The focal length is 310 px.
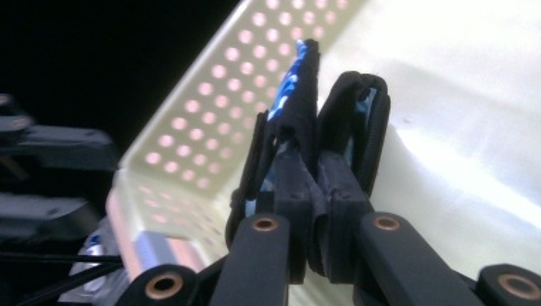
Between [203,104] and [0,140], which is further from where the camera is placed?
[203,104]

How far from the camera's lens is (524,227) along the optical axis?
0.140m

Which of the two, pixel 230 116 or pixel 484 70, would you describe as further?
pixel 230 116

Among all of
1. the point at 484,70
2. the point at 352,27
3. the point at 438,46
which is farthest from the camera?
the point at 352,27

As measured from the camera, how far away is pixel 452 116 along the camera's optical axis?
0.179m

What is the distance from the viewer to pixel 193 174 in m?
0.240

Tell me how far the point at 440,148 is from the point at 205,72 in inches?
6.07

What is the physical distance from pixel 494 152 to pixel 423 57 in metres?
0.081

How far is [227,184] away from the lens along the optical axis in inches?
10.15

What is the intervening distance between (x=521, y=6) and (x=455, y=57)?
0.045m

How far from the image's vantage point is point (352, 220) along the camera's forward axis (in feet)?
0.227

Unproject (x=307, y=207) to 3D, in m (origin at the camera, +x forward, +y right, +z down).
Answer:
(0.067, 0.008, 0.012)

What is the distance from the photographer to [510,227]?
5.61 inches

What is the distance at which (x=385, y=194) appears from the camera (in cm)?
18.3

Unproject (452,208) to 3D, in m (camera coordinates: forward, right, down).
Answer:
(0.160, 0.096, 0.030)

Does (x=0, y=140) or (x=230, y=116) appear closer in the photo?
(x=0, y=140)

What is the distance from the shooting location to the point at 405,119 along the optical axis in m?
0.194

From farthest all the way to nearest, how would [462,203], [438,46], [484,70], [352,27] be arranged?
[352,27] > [438,46] > [484,70] > [462,203]

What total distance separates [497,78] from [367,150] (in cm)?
13.1

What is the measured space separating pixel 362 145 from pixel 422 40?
0.155 meters

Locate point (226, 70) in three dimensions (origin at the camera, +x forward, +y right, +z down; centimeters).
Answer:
(21.5, -3.0, -5.8)

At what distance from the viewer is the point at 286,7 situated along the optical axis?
21.5cm

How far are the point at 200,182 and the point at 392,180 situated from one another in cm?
14.3
